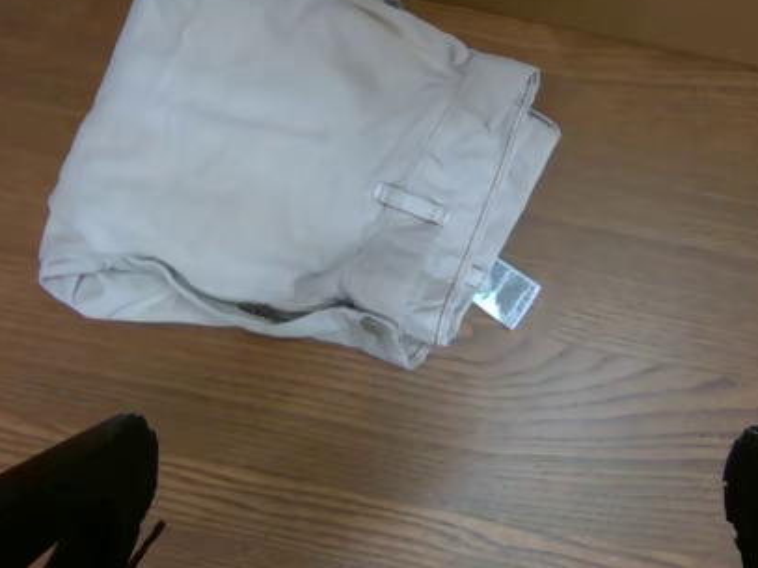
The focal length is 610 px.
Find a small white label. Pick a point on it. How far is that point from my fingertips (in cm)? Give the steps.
Where the fingertips would meet: pixel (438, 449), depth ≈ 9.5 cm
Small white label: pixel (507, 295), depth ≈ 42.8 cm
Forward = object depth - fingertip depth = 42.8 - 9.5 = 33.3 cm
Right of the fingertips ≈ 4.5 cm
Down from the fingertips ≈ 0.9 cm
Distance = √(forward² + right² + down²) = √(33.3² + 4.5² + 0.9²) = 33.6 cm
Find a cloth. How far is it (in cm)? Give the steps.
Position in the image: (313, 148)
Opposite edges: (100, 89), (494, 258)
Apparent span = √((494 - 100)² + (258 - 89)²) = 429 px
Physical span ≈ 28.2 cm
Depth = focal length × physical span / apparent span = 610 × 28.2 / 429 = 40.1 cm
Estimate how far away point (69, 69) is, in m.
0.47
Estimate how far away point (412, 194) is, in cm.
41.0
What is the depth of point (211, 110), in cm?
39.3
